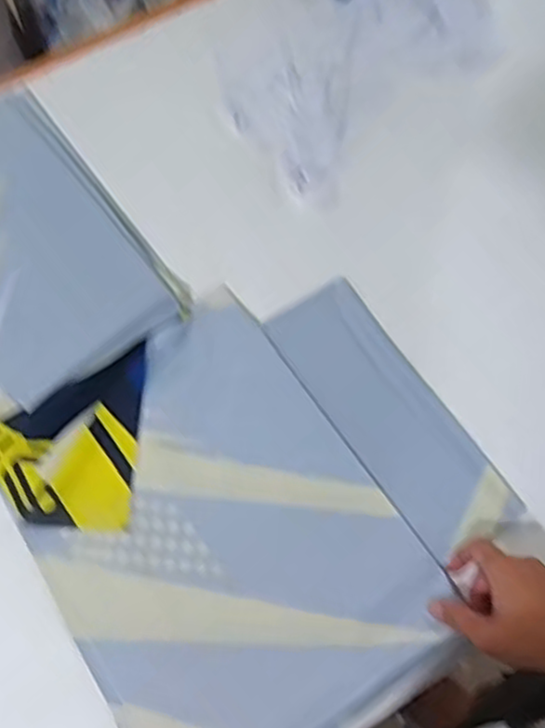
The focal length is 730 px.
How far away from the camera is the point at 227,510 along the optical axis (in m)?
0.66

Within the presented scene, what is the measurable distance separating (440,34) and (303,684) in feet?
2.37

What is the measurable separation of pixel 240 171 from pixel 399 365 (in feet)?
0.91

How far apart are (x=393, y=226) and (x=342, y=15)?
26.6cm

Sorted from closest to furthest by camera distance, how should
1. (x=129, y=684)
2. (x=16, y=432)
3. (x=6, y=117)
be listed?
(x=129, y=684) < (x=16, y=432) < (x=6, y=117)

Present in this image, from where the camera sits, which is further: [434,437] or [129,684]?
[434,437]

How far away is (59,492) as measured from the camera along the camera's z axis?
651mm

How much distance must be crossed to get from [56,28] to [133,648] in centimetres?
139.9

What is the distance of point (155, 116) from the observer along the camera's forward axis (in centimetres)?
80.9

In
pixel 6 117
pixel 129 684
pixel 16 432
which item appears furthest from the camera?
pixel 6 117

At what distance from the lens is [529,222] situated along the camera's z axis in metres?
0.84

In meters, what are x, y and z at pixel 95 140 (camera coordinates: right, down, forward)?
(-0.194, -0.242, 0.800)

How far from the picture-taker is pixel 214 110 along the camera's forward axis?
81.6 cm

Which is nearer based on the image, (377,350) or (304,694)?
(304,694)

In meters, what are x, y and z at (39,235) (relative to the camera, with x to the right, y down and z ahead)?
(-0.226, -0.123, 0.703)

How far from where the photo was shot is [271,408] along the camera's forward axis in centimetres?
69.8

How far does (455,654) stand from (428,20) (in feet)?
2.28

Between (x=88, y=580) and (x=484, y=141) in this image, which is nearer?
(x=88, y=580)

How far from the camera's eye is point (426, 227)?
0.83 metres

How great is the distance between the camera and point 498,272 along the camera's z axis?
83.3 centimetres

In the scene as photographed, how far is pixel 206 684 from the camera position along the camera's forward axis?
60.9 cm

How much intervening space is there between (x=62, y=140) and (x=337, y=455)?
0.45m

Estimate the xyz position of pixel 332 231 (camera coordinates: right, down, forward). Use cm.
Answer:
(6.4, -14.3, 81.2)
